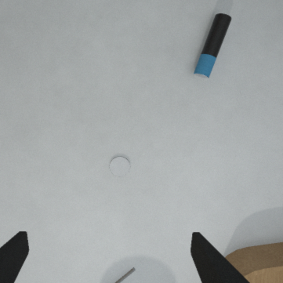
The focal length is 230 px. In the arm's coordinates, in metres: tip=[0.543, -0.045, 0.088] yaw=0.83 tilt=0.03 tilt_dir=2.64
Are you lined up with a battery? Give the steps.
Battery: pixel (212, 44)
Going straight down, the gripper lands at: (115, 170)
Error right in the picture ≈ 0.084 m
Error up in the picture ≈ 0.117 m
Picture right, in the arm's axes = (cos(yaw), sin(yaw)) = (cos(0.83), sin(0.83)) = (0.675, 0.738)
Picture up, in the arm's axes = (-sin(yaw), cos(yaw)) = (-0.738, 0.675)
Move = error right × picture right + error up × picture up = 0.084 × (0.675, 0.738) + 0.117 × (-0.738, 0.675) = (-0.030, 0.141) m
New position = tip + move = (0.543, -0.045) + (-0.030, 0.141) = (0.513, 0.096) m
Distance to move = √((-0.030)² + 0.141²) = 0.144 m
Lined up (within 0.02 m)? 0.144 ≥ 0.02, so no
